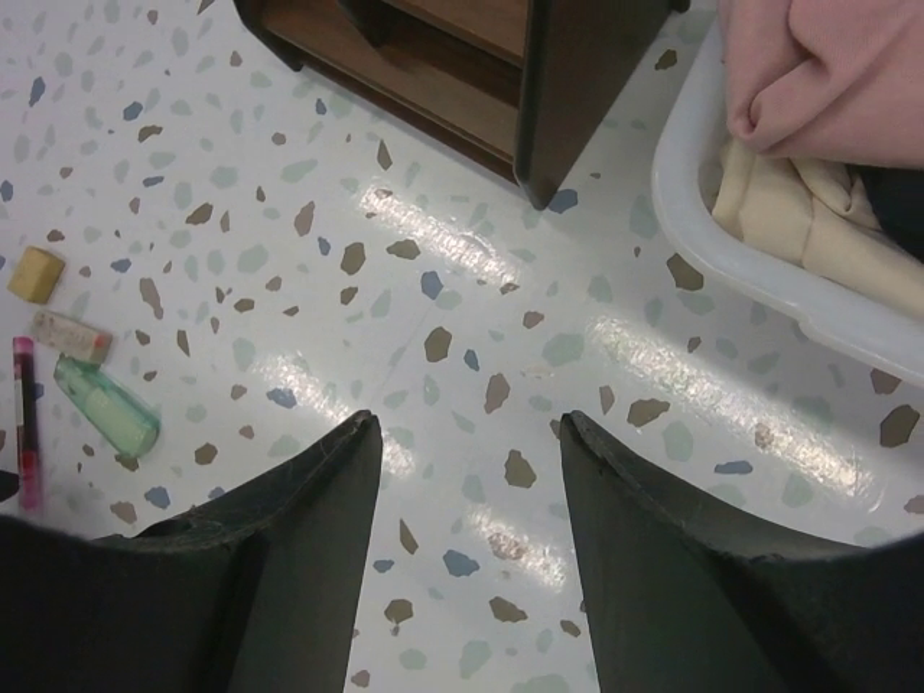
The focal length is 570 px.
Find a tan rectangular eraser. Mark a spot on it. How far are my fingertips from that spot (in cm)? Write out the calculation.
Where the fingertips would meet: at (468, 423), depth ≈ 14.9 cm
Tan rectangular eraser: at (33, 280), depth ≈ 36.5 cm
Ahead = object depth - fingertip depth = 36.5 - 14.9 = 21.6 cm
Right of the fingertips ≈ -28.5 cm
Down from the fingertips ≈ -6.6 cm
Straight-line distance = sqrt(ahead^2 + right^2 + down^2) = sqrt(21.6^2 + (-28.5)^2 + (-6.6)^2) = 36.4 cm
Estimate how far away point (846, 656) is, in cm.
4.1
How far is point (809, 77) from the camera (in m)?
0.148
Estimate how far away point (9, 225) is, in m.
0.391
